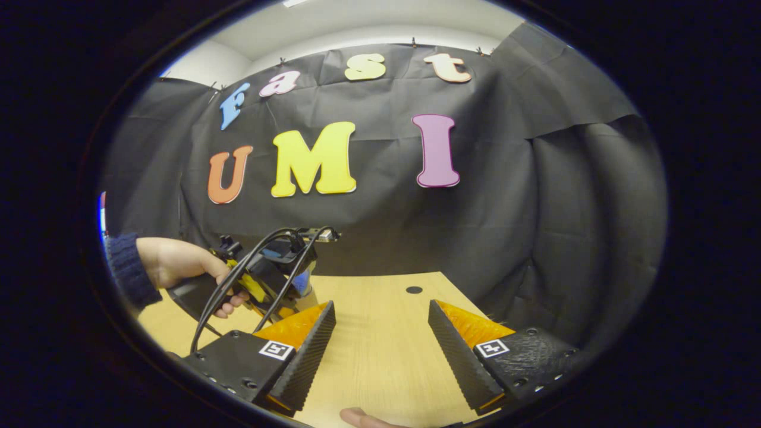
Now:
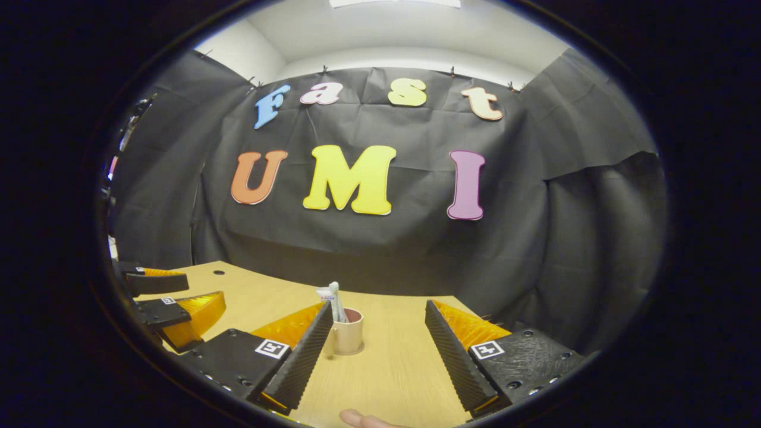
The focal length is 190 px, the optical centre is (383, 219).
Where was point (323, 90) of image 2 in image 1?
[281, 80]
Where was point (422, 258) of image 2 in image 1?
[398, 234]
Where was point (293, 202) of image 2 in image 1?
[263, 193]
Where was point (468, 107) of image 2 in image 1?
[432, 73]
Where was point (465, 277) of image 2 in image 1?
[450, 250]
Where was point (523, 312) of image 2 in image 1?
[521, 287]
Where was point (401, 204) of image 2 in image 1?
[366, 179]
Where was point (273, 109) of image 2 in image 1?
[236, 107]
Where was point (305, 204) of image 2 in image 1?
[274, 193]
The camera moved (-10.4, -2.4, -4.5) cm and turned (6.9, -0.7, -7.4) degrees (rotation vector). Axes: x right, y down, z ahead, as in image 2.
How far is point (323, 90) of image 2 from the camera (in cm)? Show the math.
Match in image 1: (281, 80)
Lens distortion: too large to triangulate
Depth by eye ≈ 83.7 cm
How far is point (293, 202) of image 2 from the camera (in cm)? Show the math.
Match in image 1: (263, 193)
Lens distortion: too large to triangulate
Depth by eye ≈ 76.7 cm
